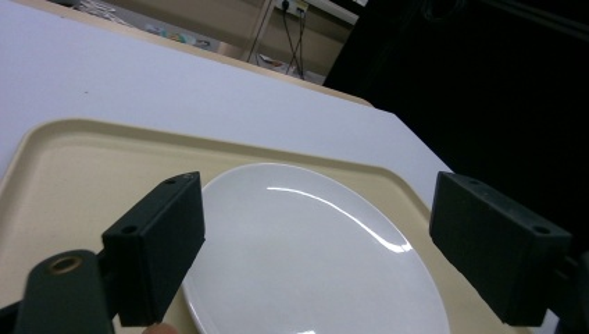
Input: Report the depth value at the plate at (306, 244). (in meters) Answer in JSON.
Output: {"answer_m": 0.255}
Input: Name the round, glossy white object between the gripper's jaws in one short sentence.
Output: It is a white plate.
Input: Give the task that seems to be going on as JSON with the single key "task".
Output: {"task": "moving the open gripper over the tableware, perhaps to pick something up or put something down"}
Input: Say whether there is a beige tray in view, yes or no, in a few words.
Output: Yes, there is.
